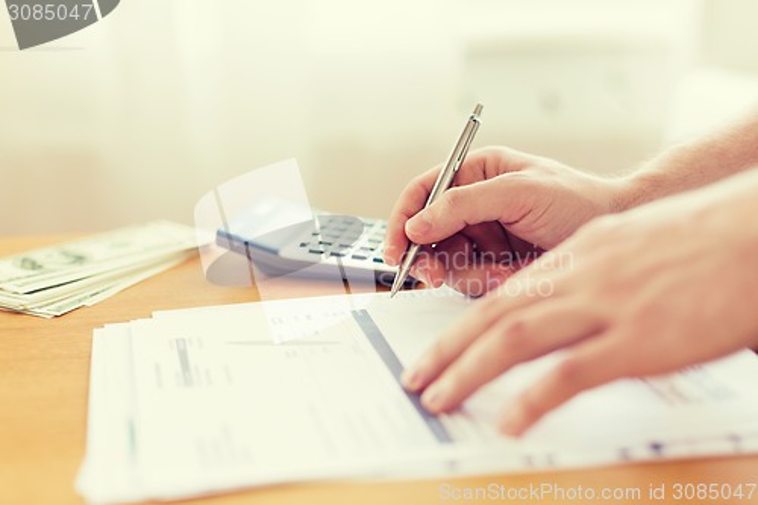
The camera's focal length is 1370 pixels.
Estimate how far from the lens the calculator is. I need it in inches.
Approx. 34.0 inches

Estimate how far from the lens point x=131, y=269 is. I need it in inches.
Approx. 34.7 inches

Estimate how far from the lens point x=249, y=352 is. I need it in inches.
Approx. 27.6 inches

Estimate how far from the lens point x=123, y=384 is. I need it in inches.
Approx. 26.5 inches

Estimate how far from the lens the silver pen is. I need it in inches.
Approx. 32.4 inches

Estimate how far from the lens point x=517, y=246 is. I need it in inches.
Approx. 33.7 inches

